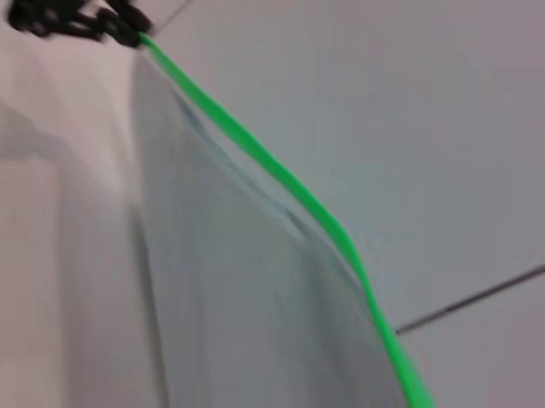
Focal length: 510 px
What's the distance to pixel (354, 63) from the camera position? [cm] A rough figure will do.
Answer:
Depth: 46 centimeters.
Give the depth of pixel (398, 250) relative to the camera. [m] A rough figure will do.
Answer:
0.42 meters, roughly.
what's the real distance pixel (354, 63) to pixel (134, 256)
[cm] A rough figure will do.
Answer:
The distance is about 25 centimeters.
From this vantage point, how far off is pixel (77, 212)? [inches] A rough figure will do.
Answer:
Close to 15 inches.
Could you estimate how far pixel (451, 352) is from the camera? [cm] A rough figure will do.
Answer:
Its depth is about 39 centimeters.
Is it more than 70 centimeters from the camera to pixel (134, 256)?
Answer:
No
